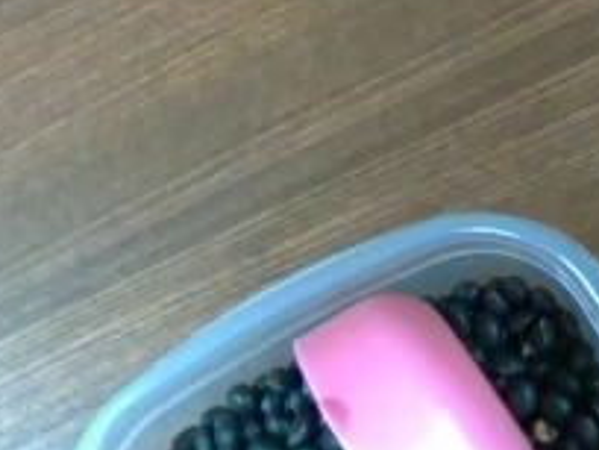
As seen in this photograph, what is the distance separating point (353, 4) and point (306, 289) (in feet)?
0.44

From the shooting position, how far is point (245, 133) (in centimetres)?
35.0

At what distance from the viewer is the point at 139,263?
1.158ft

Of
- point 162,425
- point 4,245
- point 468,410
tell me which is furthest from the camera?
point 4,245

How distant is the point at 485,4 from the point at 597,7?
3.9 cm

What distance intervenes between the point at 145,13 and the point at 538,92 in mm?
155

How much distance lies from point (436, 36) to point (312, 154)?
60 mm

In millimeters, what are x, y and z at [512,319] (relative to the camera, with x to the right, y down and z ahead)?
(59, 26, 260)

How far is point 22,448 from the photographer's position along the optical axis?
1.161ft

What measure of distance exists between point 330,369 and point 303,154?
0.441 feet

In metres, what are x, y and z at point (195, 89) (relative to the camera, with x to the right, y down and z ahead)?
(-0.037, -0.050, 0.360)

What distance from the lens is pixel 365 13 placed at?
13.51 inches

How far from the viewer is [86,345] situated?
353 millimetres

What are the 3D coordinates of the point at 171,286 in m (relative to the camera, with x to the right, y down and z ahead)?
(-0.043, 0.021, 0.347)

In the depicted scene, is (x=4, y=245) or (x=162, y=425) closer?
(x=162, y=425)

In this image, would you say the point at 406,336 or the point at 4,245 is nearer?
the point at 406,336

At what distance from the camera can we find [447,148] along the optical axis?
0.32m

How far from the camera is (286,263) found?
13.16 inches

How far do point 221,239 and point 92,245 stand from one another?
5.0 centimetres

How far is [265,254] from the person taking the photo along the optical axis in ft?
1.11

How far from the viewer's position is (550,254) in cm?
23.3

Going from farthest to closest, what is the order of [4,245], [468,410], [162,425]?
[4,245] > [162,425] > [468,410]
